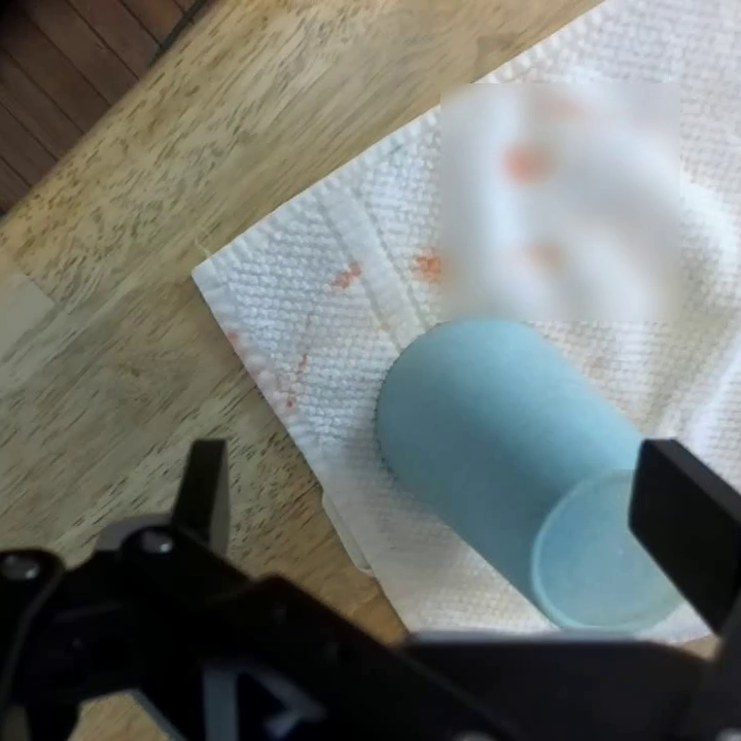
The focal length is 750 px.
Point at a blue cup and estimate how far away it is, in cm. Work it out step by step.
Location: (508, 446)
Opposite edges: (476, 549), (608, 402)
Span in the image = sqrt((608 - 476)**2 + (549 - 402)**2) = 198 px
Real span ~ 6.5 cm
Distance from the camera = focal length * real span / span in the image = 750 * 6.5 / 198 = 24.6 cm
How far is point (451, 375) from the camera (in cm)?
28.8
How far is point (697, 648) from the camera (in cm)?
37.4
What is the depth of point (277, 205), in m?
0.307
